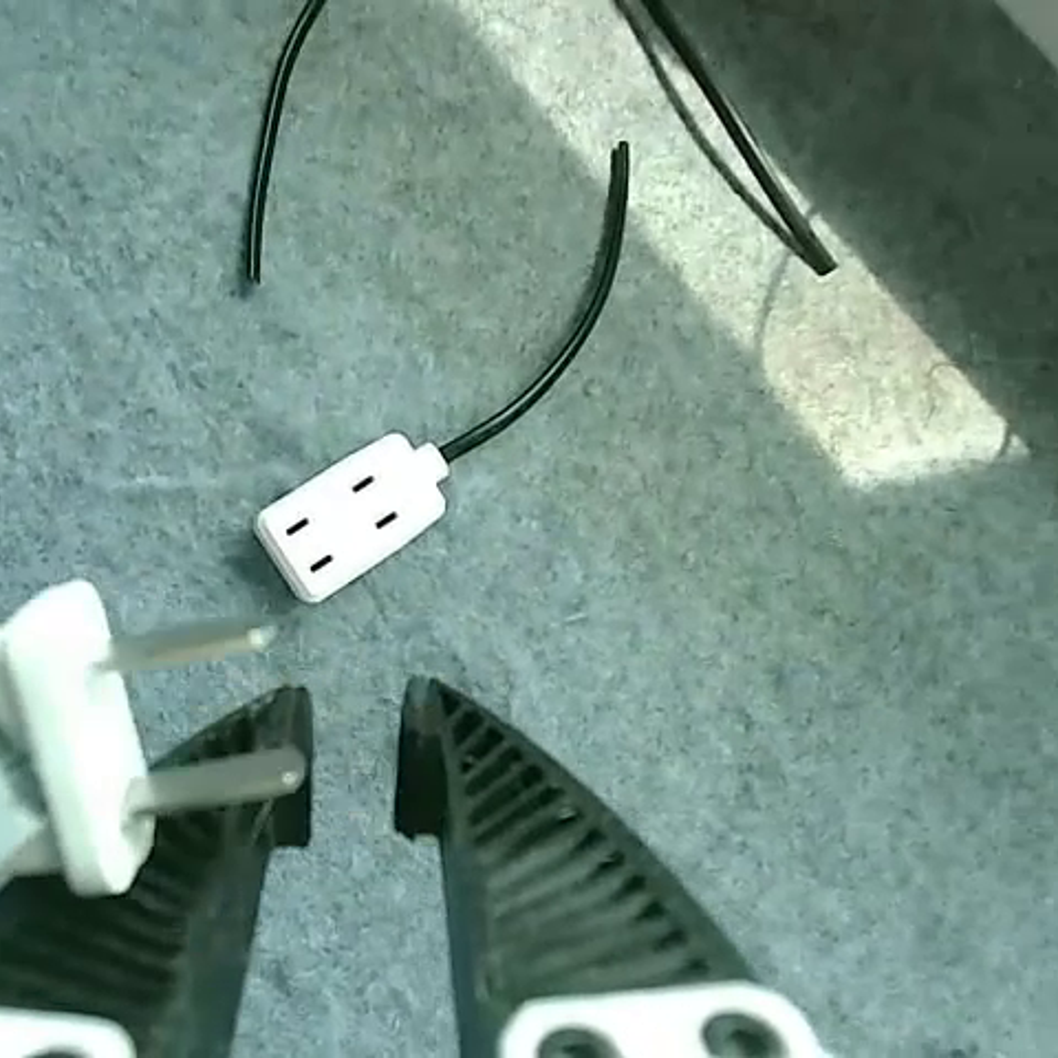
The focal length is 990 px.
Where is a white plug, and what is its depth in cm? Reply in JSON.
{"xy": [373, 501], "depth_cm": 28.0}
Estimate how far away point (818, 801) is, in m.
0.307
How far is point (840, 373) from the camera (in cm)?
32.8
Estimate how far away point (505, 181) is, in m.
0.321
